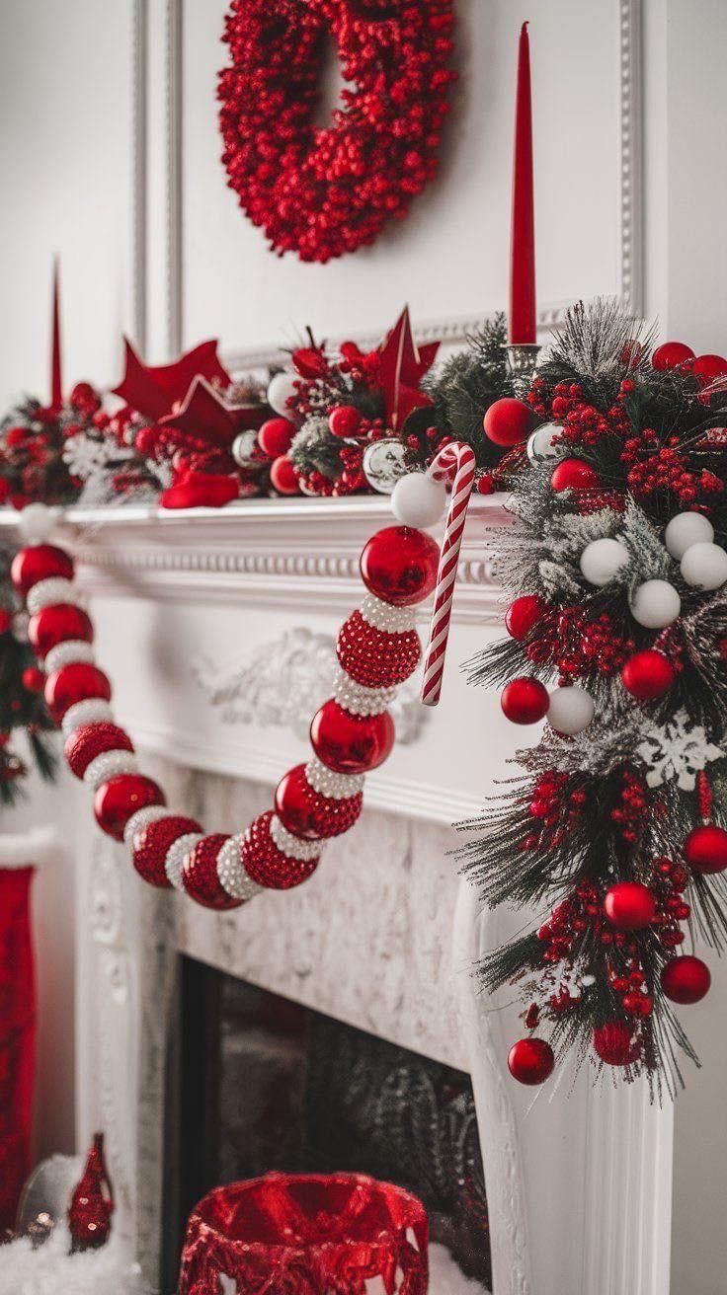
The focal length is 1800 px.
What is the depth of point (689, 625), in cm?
105.3
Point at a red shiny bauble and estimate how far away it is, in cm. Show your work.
Position in the image: (314, 808)
Edge pixels: (275, 793), (354, 822)
Span in pixels = sqrt((354 - 275)^2 + (822 - 793)^2) = 84 px
True span ≈ 6.4 cm
Distance from the camera = focal length * true span / span in pixels = 1800 * 6.4 / 84 = 137.1 cm
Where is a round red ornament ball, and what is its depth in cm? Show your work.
Position in the image: (352, 738)
Edge pixels: (311, 730), (391, 746)
Span in pixels = sqrt((391 - 311)^2 + (746 - 730)^2) = 82 px
True span ≈ 6.0 cm
Distance from the camera = focal length * true span / span in pixels = 1800 * 6.0 / 82 = 131.7 cm
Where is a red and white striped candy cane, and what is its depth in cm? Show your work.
Position in the image: (447, 560)
Edge pixels: (429, 705), (460, 440)
Span in pixels = sqrt((460 - 429)^2 + (705 - 440)^2) = 267 px
True span ≈ 17.3 cm
Distance from the camera = focal length * true span / span in pixels = 1800 * 17.3 / 267 = 116.6 cm
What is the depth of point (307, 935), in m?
1.678
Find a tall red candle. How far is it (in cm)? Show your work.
Position in the image: (523, 208)
Edge pixels: (520, 341), (525, 22)
Span in pixels = sqrt((525 - 520)^2 + (341 - 22)^2) = 319 px
True span ≈ 21.9 cm
Distance from the camera = focal length * true span / span in pixels = 1800 * 21.9 / 319 = 123.6 cm
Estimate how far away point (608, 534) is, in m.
1.079
